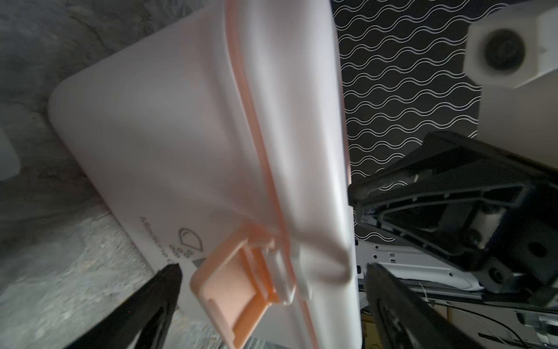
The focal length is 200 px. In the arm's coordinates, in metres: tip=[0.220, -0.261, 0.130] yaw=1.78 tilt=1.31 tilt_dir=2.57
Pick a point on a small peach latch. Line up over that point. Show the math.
Small peach latch: pixel (233, 290)
Where the gripper would land: (256, 274)
Offset right in the picture: about -0.010 m
Offset up in the picture: about -0.005 m
Picture right, in the arm's axes = (cos(yaw), sin(yaw)) = (cos(1.78), sin(1.78)) = (-0.208, 0.978)
Picture up, in the arm's axes = (-sin(yaw), cos(yaw)) = (-0.978, -0.208)
Move = offset right * picture right + offset up * picture up = -0.010 * (-0.208, 0.978) + (-0.005) * (-0.978, -0.208) = (0.007, -0.009) m
Target = tip + move = (0.220, -0.261) + (0.007, -0.009) = (0.227, -0.270) m
Length of the move = sqrt(0.007^2 + (-0.009)^2) = 0.011 m
Lined up before the move (within 0.02 m)? 0.011 < 0.02, so yes
